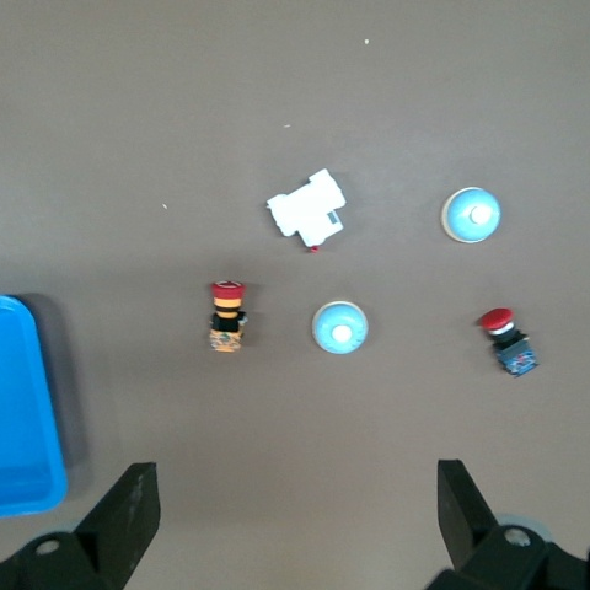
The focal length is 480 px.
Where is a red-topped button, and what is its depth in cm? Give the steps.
Location: (493, 320)
Edge pixels: (481, 319), (511, 319)
Size in pixels = 511 - 481 = 30 px
Physical size ~ 3.6 cm
Depth = focal length * physical size / size in pixels = 480 * 3.6 / 30 = 57.6 cm
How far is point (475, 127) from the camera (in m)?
0.545
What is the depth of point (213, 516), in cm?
60.7
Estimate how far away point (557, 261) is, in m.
0.573
